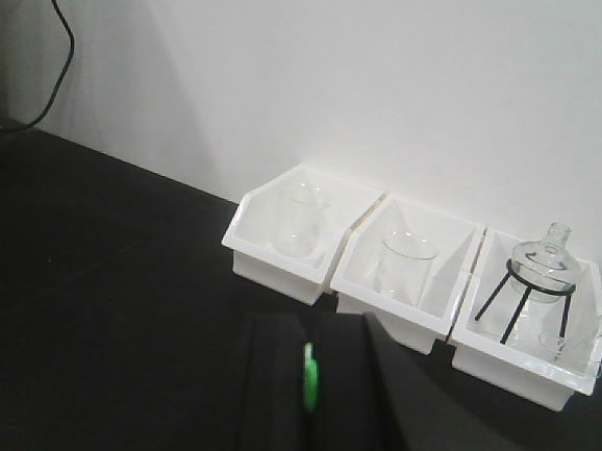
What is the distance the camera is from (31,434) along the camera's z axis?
461mm

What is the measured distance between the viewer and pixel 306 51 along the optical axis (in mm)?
808

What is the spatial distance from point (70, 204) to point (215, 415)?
2.752ft

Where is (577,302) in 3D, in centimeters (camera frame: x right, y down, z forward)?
(36.0, 10.0, 67.2)

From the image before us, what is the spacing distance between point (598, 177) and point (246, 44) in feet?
1.862

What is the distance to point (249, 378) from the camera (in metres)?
0.095

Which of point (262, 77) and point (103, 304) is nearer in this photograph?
point (103, 304)

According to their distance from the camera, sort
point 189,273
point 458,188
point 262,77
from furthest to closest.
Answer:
point 262,77 → point 458,188 → point 189,273

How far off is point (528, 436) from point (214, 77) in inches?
27.94

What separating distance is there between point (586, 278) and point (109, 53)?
2.902ft

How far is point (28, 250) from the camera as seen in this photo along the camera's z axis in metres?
0.705

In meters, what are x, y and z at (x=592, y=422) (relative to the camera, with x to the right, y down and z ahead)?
(0.339, 0.230, 0.605)

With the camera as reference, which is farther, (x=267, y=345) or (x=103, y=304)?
(x=103, y=304)

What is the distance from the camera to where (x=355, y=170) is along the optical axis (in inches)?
33.16

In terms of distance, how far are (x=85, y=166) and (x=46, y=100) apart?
204 mm

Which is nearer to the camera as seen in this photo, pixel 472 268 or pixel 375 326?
pixel 375 326

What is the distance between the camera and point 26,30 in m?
1.031

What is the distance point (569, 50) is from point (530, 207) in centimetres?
21.9

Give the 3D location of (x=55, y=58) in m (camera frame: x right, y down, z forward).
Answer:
(-0.485, -0.330, 1.024)

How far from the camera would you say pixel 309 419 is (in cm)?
8.6

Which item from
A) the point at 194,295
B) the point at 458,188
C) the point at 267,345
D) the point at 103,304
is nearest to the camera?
the point at 267,345

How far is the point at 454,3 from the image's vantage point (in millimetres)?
700

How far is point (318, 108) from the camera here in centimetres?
83.2
